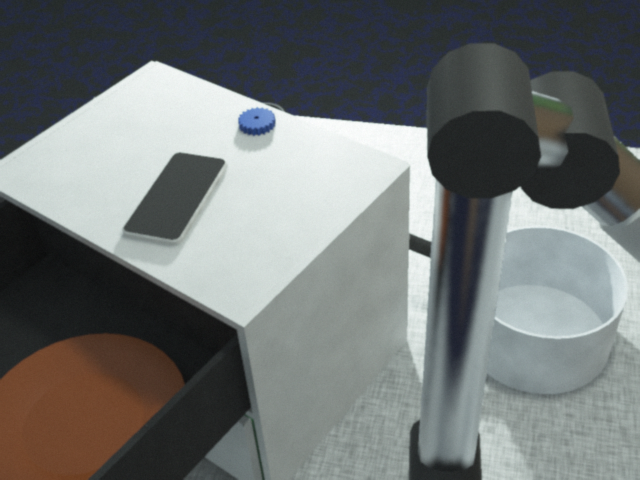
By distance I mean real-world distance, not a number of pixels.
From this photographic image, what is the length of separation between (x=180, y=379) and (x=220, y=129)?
0.31 meters

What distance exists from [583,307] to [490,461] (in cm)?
29.0

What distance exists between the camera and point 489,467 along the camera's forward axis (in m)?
1.06

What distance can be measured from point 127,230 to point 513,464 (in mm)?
538

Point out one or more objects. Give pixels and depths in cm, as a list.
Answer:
- plate [79, 404]: 95.8 cm
- phone [175, 199]: 96.8 cm

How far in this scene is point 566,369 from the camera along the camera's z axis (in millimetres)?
1099

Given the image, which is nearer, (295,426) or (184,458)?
(184,458)

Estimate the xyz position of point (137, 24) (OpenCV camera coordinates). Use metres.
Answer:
(-0.686, -0.810, 3.296)

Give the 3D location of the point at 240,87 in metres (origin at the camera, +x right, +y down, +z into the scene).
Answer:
(-0.267, -0.512, 2.946)

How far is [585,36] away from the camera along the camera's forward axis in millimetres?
3055

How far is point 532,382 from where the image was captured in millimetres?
1122

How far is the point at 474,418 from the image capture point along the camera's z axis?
2.552 feet

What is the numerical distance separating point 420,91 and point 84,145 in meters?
1.94

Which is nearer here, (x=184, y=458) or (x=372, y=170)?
(x=184, y=458)

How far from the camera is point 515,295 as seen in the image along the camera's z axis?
1.26 m

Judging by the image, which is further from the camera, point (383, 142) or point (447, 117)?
point (383, 142)

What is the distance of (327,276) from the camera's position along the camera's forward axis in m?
0.94

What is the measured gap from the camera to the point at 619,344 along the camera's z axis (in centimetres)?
118.7
